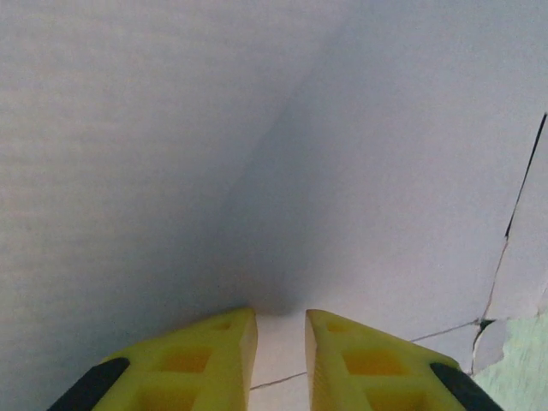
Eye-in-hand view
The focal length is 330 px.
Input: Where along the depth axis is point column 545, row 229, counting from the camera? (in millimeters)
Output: It's 156mm away.
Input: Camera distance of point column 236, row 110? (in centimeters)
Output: Looks like 8.1cm.
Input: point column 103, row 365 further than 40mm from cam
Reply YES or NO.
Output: YES
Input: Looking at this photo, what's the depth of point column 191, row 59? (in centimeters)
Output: It's roughly 7.4cm from the lens.
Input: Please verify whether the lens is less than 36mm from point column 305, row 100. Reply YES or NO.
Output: NO
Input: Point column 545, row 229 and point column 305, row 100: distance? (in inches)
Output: approx 5.7in
